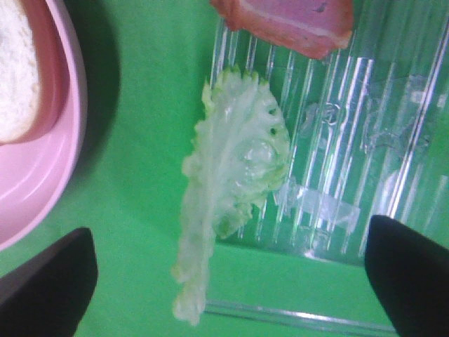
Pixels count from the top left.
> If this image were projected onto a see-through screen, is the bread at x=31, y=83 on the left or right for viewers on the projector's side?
left
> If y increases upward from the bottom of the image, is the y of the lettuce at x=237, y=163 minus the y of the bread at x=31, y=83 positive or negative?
negative
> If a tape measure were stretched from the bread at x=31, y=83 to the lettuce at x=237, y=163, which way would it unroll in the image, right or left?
right
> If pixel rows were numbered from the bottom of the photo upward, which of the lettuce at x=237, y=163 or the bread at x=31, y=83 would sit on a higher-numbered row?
the bread
